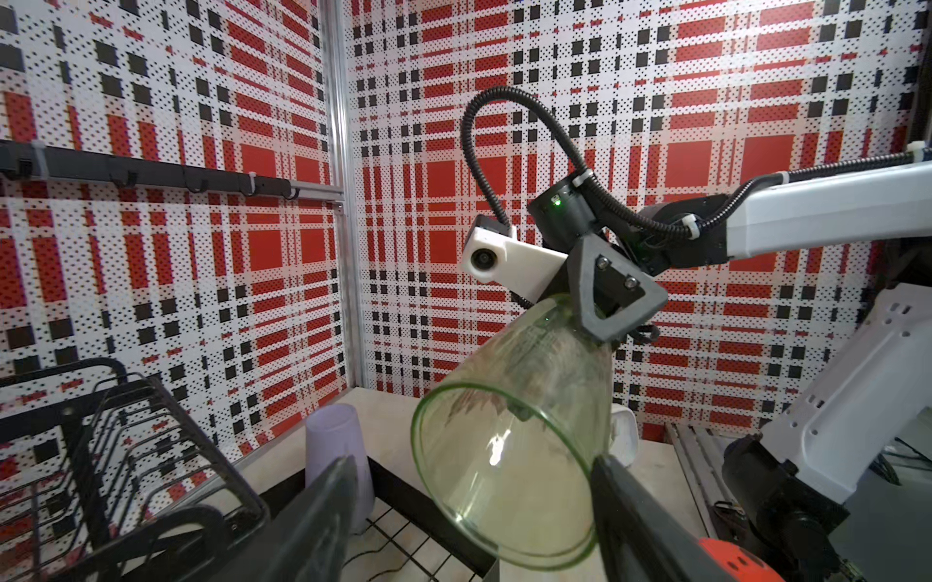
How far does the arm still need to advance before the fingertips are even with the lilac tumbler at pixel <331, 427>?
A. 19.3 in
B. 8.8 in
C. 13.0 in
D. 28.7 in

B.

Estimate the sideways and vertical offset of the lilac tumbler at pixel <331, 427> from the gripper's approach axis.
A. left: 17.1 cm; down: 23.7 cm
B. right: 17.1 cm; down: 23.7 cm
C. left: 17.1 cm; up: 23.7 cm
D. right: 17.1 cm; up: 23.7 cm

A.

